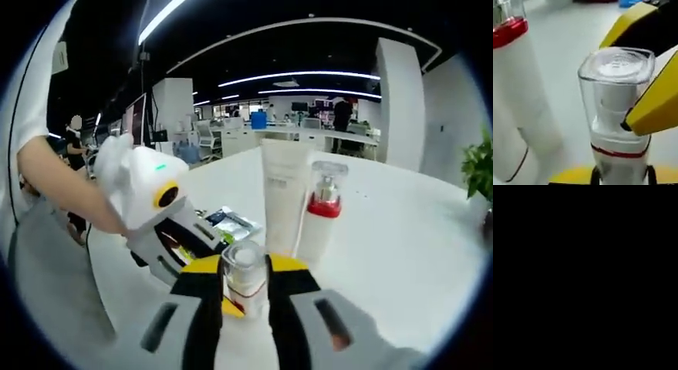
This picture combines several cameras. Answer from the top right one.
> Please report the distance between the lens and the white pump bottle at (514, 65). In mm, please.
I'd say 128 mm.
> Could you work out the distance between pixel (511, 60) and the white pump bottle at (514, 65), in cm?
Straight line: 0.5 cm.
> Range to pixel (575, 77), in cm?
About 30.0 cm.
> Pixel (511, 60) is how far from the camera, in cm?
I'd say 12.5 cm.
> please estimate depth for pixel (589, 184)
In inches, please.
The depth is 3.5 in.
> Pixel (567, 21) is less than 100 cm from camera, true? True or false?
True.
